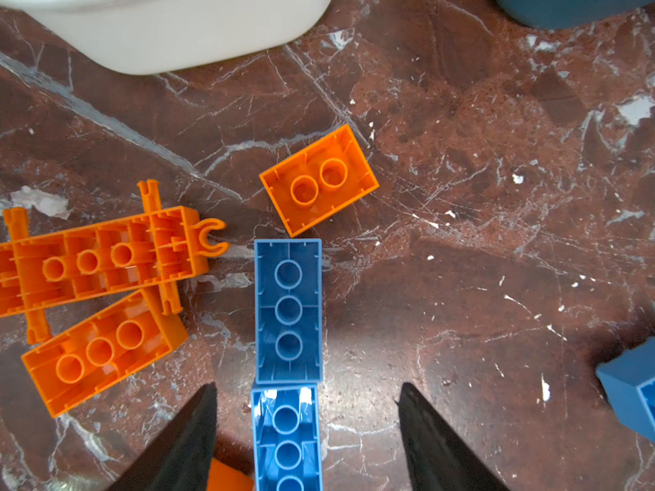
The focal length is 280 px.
If the robot's other arm moved the white container located at x=137, y=36 into line with this gripper, toward which side of the image would it move it?
(1) right
(2) left
=> 1
The orange lego located at x=129, y=334: which way does the blue brick located at x=287, y=264 have to move to get there, right or left?
(1) left
(2) right
=> 1
In the camera's frame, what displacement brings the blue brick located at x=287, y=264 to where the small orange plastic brick located at x=323, y=178 is? Give left/right, up/down and forward/back.
(1) 1.7 centimetres to the right, 3.9 centimetres down and 0.2 centimetres back
(2) 1.7 centimetres to the right, 3.9 centimetres up and 0.2 centimetres back
=> 2
If the robot picked up the white container located at x=137, y=36, which way would it have to carry it in the image to reach the small orange plastic brick located at x=323, y=178, down or up?
(1) down
(2) up
=> 1
The small orange plastic brick located at x=323, y=178 doesn't move. Which direction in the frame, up or down, does the orange lego located at x=129, y=334 have to travel to reach it?
(1) down
(2) up
=> 2
